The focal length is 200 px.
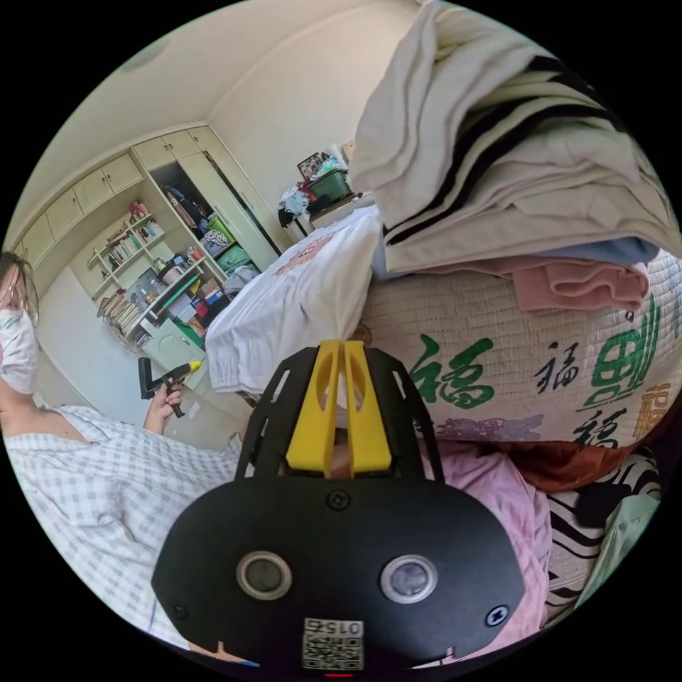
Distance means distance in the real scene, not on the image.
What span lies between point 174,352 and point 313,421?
2.696m

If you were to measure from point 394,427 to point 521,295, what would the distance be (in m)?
0.249

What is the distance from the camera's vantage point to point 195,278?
217.1cm

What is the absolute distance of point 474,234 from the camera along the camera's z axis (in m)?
0.146

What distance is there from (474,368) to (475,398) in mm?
60

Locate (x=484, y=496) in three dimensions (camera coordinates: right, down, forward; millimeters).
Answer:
(299, 317, 284)

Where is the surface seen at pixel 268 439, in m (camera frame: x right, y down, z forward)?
(-0.027, 0.034, 0.065)

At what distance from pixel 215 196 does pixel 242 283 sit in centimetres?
181.9

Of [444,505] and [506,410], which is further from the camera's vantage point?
[506,410]

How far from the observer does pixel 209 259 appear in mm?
2225

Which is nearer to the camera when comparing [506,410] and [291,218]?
[506,410]

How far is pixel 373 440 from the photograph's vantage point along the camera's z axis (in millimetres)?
65

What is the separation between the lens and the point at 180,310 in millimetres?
2179

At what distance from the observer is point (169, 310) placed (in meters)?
2.018

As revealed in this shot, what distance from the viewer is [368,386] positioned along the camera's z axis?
88 millimetres

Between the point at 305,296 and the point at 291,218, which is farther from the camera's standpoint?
the point at 291,218

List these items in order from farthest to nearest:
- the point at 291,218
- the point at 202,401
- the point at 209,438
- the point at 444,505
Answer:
the point at 291,218
the point at 202,401
the point at 209,438
the point at 444,505

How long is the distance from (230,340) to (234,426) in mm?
1145

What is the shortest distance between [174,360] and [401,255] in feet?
8.756

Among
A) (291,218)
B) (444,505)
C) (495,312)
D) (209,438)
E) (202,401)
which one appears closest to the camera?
(444,505)

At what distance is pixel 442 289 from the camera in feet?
0.840

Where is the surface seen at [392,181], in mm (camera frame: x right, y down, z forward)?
(41, -136, 130)

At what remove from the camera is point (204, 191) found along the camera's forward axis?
1969 millimetres
